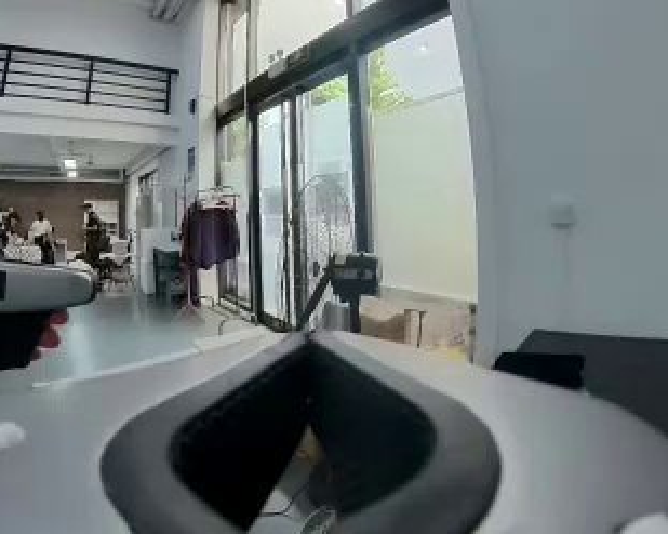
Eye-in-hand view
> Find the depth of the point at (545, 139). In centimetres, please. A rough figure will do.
roughly 116 cm
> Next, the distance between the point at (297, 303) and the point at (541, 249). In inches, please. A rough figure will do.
roughly 85 in
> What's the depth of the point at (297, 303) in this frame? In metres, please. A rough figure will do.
roughly 3.05 m
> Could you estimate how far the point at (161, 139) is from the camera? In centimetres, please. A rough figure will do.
roughly 420 cm
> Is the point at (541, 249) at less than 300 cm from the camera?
yes
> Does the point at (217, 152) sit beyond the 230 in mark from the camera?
no
